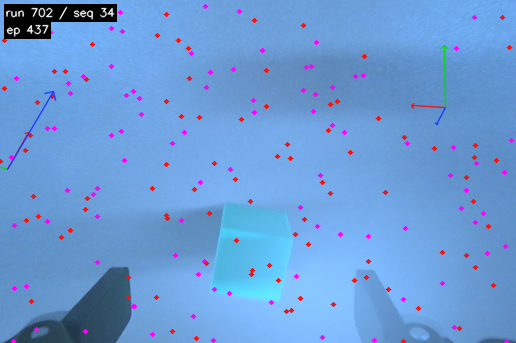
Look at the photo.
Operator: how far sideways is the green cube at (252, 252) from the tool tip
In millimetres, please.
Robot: right: 4 millimetres
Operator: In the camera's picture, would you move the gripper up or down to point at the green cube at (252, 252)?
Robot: up
